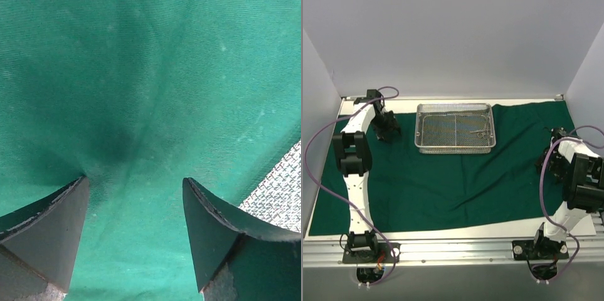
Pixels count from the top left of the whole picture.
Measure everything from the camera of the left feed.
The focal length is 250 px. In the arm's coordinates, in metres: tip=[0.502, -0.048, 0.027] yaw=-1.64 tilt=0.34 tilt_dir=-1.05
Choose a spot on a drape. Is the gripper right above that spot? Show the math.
Drape: pixel (133, 113)
Going straight down, the gripper lands at: (132, 173)
Error right in the image ≈ 0.002 m
Error up in the image ≈ 0.044 m
Image right, in the arm's axes = (cos(yaw), sin(yaw)) = (cos(-1.64), sin(-1.64)) = (-0.069, -0.998)
Image up, in the arm's axes = (-sin(yaw), cos(yaw)) = (0.998, -0.069)
Move = error right × image right + error up × image up = 0.002 × (-0.069, -0.998) + 0.044 × (0.998, -0.069) = (0.044, -0.005) m
Goal = tip + move = (0.502, -0.048) + (0.044, -0.005) = (0.546, -0.053) m
Distance to move = √(0.044² + (-0.005)²) = 0.044 m
Lined up (within 0.02 m)? 0.044 ≥ 0.02, so no
